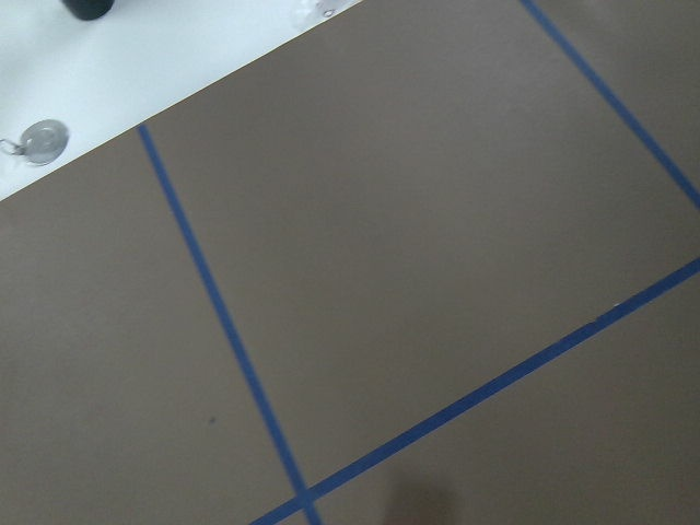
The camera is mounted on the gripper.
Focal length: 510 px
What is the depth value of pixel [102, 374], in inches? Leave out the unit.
18

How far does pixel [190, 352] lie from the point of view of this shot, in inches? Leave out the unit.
18

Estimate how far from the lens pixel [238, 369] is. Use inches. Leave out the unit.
17

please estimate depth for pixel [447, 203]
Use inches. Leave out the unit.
18

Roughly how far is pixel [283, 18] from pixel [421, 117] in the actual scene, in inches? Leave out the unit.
11

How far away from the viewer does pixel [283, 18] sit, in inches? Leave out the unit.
26

